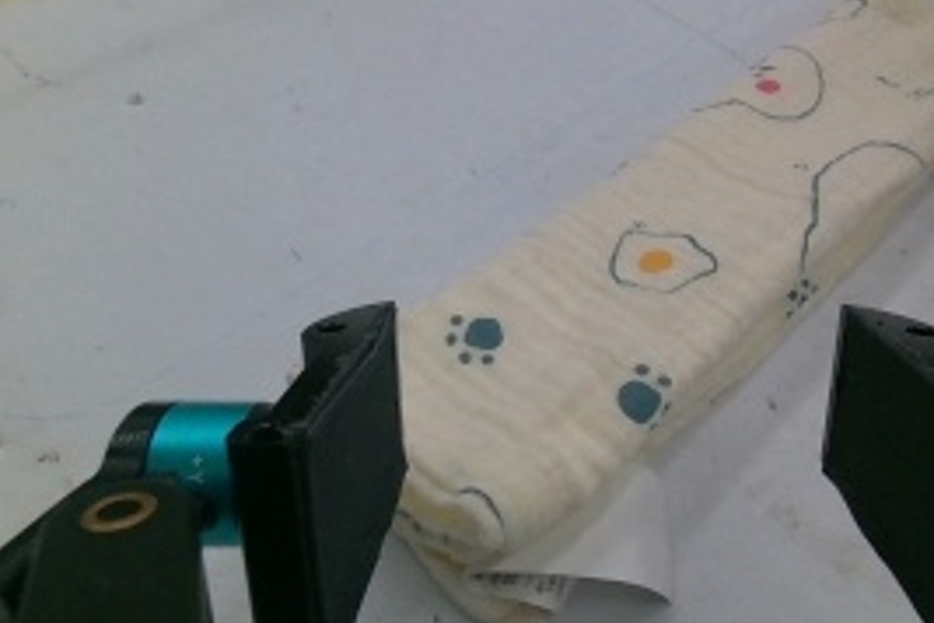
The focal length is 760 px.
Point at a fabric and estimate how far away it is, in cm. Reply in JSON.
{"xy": [571, 351], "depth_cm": 18.5}
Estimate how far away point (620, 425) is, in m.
0.173
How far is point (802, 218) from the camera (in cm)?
21.5
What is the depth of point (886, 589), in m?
0.180
